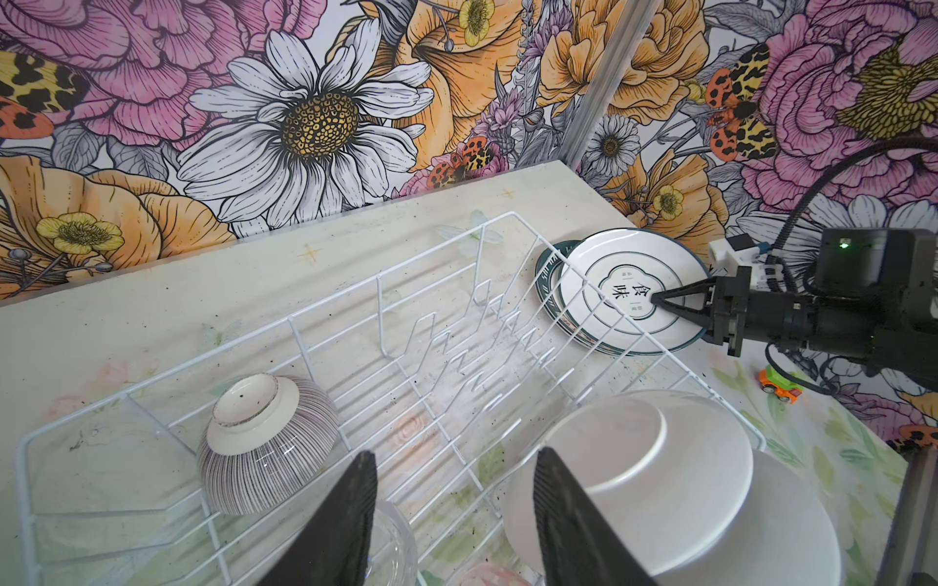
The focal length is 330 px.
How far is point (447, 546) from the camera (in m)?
0.298
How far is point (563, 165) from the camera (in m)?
0.747
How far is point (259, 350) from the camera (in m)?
0.372
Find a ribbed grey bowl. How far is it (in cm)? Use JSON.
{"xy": [249, 481], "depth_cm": 24.7}
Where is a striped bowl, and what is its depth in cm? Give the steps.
Position in the image: (268, 438)
Edges: (219, 399), (304, 484)
Size in pixels = sqrt((304 - 219)**2 + (484 - 399)**2) = 120 px
True size ~ 9.3 cm
Distance = focal length * true size / size in pixels = 330 * 9.3 / 120 = 25.6 cm
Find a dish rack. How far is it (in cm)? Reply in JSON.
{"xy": [451, 371], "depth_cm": 40.0}
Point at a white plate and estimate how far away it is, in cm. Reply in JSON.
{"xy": [630, 261], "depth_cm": 51.6}
